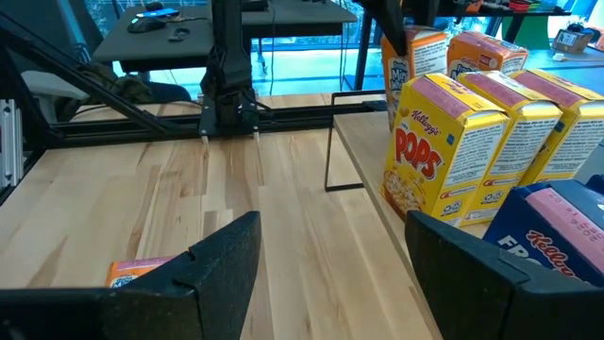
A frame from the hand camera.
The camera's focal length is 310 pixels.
To grasp the yellow box at (449, 123), the jaws have to slide right.
Seen from the hand camera, aiming at the yellow box at (449, 123) calls for a shift up.
Measured in the wrist cam image, the blue cereal box at (545, 227)'s vertical distance from the end effector's aim line is 1.5 cm down.
For the fingers to point right at the orange box at (425, 60), the wrist-cam view says move up.
The forward offset of the orange box at (425, 60) from the gripper's fingertips along the gripper's axis is 23.5 cm.
